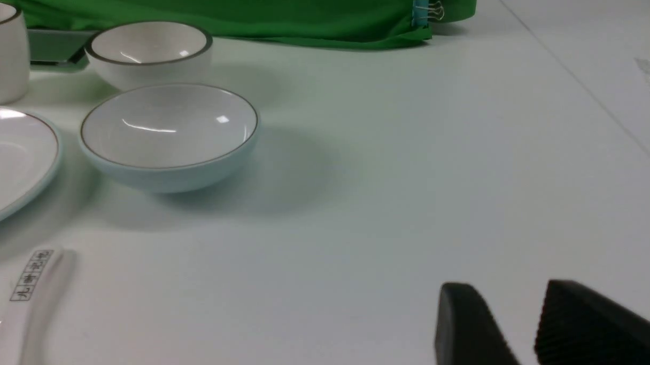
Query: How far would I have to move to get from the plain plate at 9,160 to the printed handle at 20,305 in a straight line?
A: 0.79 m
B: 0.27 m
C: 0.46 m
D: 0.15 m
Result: D
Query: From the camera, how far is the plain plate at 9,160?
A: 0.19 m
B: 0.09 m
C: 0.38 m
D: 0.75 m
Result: C
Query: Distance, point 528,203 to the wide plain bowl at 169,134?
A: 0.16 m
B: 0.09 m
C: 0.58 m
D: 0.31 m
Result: D
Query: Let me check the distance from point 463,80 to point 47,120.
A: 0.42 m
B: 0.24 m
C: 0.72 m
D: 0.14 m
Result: A
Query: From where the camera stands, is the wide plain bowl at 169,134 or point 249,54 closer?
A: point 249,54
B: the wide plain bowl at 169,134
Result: B
